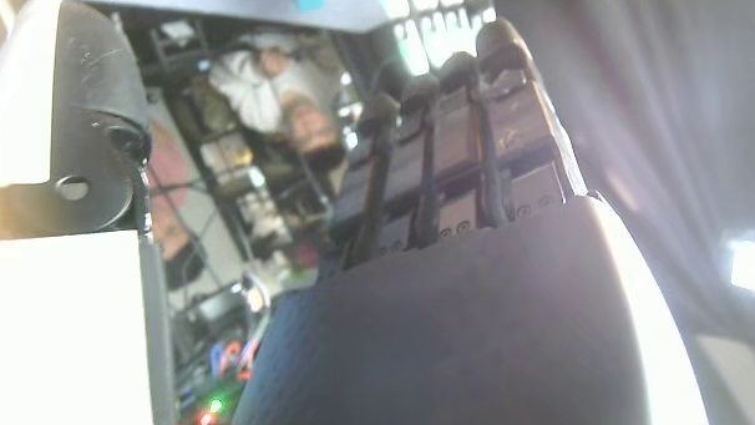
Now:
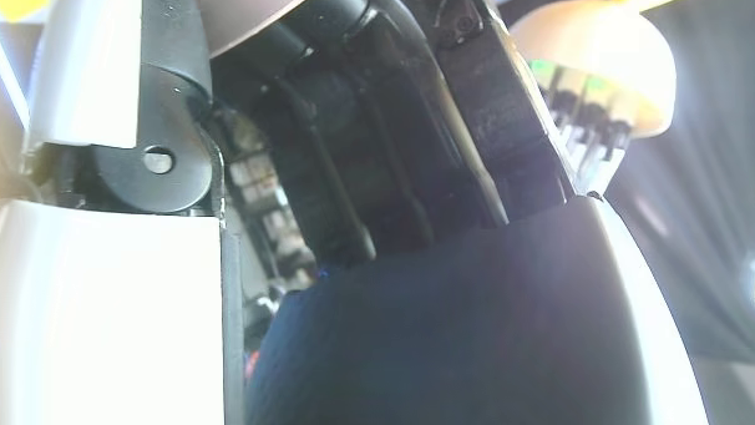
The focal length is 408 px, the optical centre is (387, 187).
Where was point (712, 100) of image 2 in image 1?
[687, 80]
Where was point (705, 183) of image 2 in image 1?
[679, 162]
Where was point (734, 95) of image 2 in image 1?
[709, 75]
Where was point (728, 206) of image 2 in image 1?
[700, 184]
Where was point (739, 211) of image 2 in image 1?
[711, 189]
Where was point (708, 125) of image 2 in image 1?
[683, 104]
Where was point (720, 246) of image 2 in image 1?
[692, 223]
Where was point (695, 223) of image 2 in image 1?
[669, 202]
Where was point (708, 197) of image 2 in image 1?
[681, 176]
